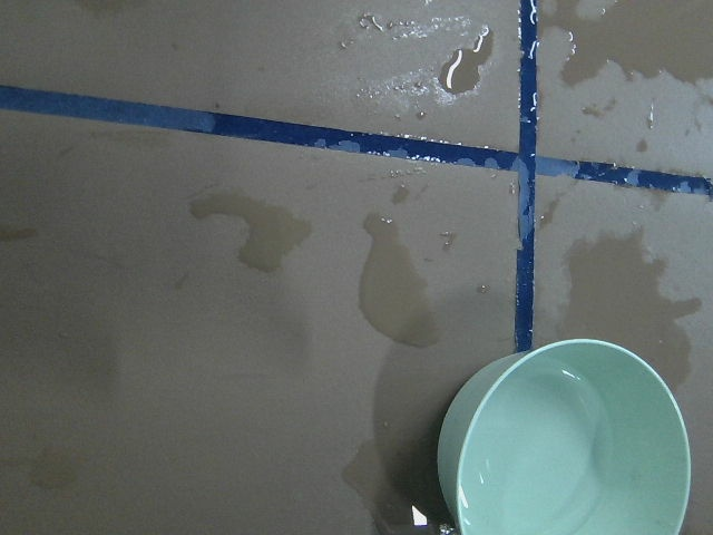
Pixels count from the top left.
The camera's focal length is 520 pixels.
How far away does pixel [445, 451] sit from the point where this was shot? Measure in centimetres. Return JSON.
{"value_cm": 23.4}
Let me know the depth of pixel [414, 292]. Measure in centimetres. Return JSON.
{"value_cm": 25.2}
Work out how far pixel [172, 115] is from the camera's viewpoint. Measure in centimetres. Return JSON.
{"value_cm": 22.4}
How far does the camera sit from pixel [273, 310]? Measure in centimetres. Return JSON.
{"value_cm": 23.4}
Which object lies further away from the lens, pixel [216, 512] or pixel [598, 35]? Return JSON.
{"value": "pixel [598, 35]"}
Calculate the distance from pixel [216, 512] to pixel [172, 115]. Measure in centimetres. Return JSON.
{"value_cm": 17.3}
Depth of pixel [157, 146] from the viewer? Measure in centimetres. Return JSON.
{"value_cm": 22.2}
